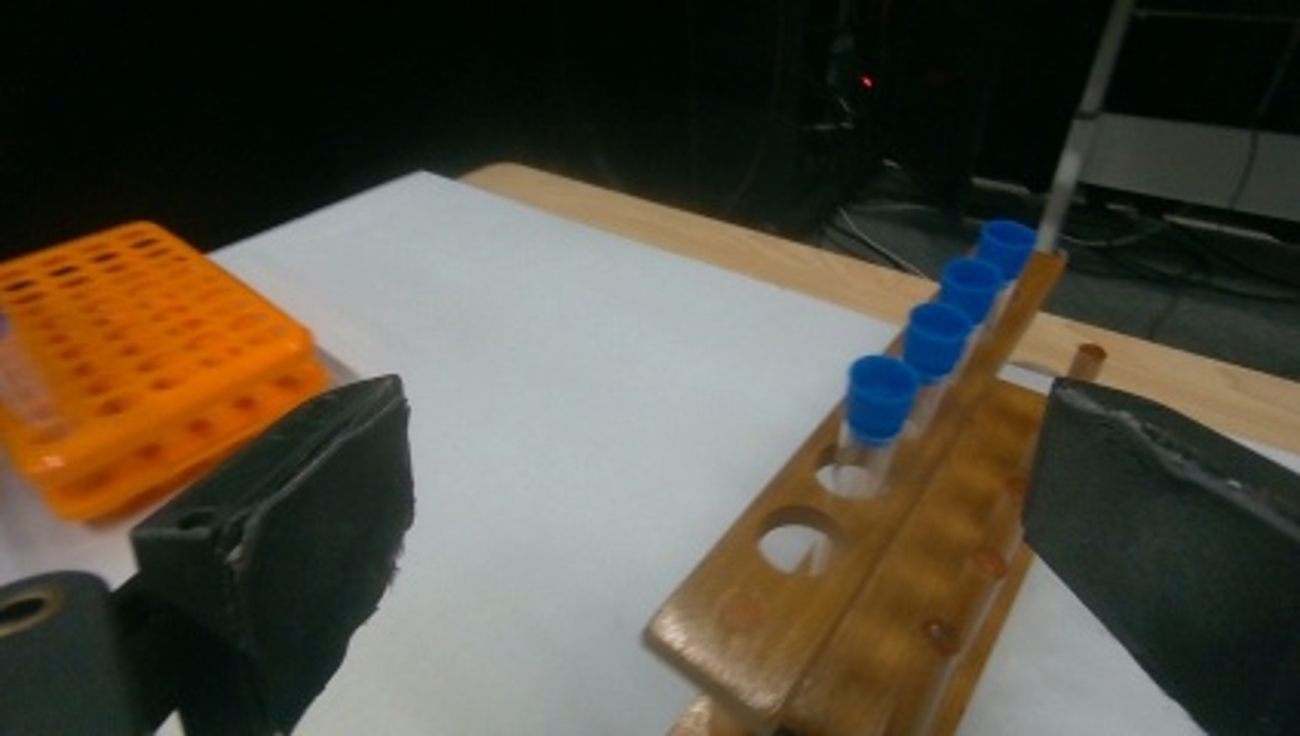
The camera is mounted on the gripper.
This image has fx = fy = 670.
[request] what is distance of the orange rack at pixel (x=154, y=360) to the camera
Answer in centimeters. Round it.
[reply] Roughly 32 centimeters.
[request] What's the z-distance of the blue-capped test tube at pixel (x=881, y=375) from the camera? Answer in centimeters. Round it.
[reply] It's roughly 16 centimeters from the lens.
